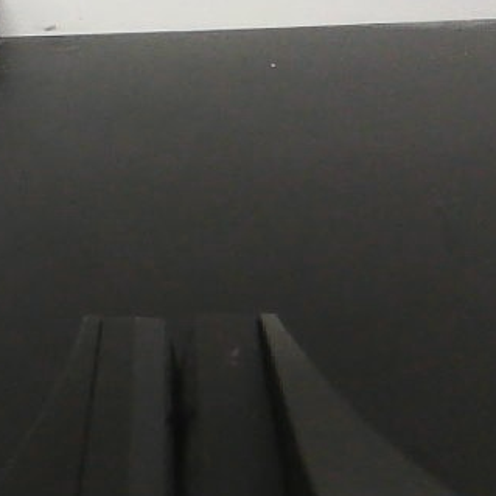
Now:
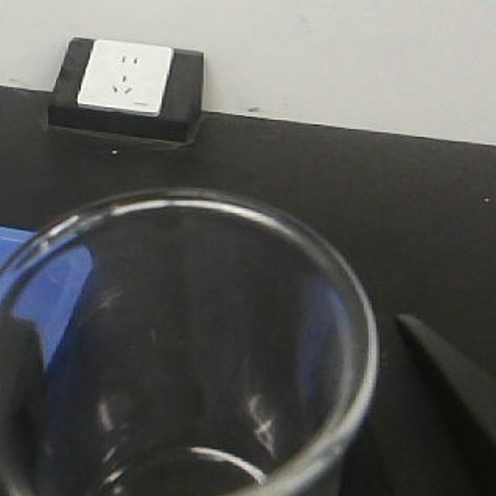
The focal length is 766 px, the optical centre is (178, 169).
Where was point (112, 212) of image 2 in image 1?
moved
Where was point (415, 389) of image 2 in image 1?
on the gripper
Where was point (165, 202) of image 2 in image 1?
moved
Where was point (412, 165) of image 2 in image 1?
[208, 51]
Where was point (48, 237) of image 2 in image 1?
moved
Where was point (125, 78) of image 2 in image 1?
out of view
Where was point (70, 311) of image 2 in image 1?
moved
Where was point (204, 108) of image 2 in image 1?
[0, 33]
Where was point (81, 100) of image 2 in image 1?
out of view
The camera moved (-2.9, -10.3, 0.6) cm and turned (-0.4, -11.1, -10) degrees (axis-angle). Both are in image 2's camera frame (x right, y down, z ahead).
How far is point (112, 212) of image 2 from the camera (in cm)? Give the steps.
In image 1: it moved, so can't triangulate
Estimated depth ≈ 12.0 cm
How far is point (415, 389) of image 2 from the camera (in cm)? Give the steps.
In image 1: it moves with the camera, so can't triangulate
Estimated depth ≈ 9.7 cm
